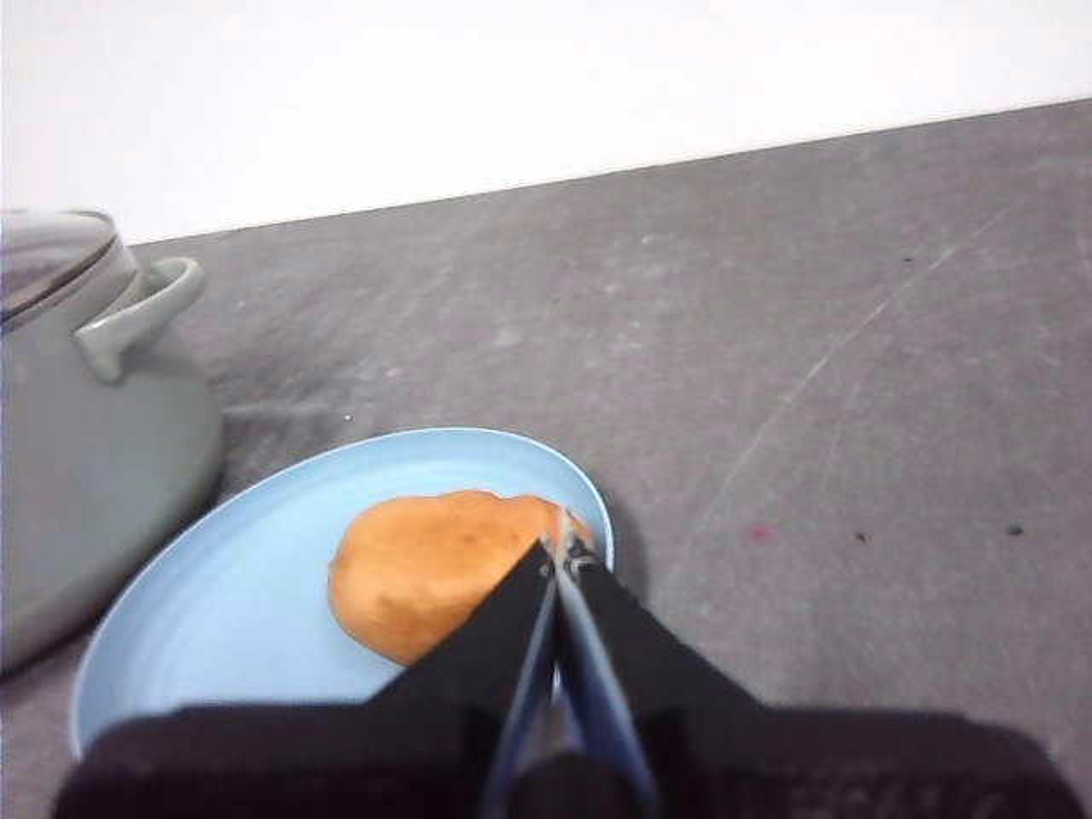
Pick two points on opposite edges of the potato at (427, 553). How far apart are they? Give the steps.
Actual size ≈ 6.9 cm
Endpoints: (342, 628), (496, 493)
Apparent size = sqrt((496 - 342)^2 + (628 - 493)^2) = 205 px
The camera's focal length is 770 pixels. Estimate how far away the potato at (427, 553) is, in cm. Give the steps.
Distance = focal length * actual size / apparent size = 770 * 6.9 / 205 = 25.9 cm
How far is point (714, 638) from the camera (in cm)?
26.7
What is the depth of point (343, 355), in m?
0.523
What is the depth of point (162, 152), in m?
0.834
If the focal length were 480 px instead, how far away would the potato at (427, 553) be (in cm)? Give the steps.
Distance = focal length * actual size / apparent size = 480 * 6.9 / 205 = 16.2 cm
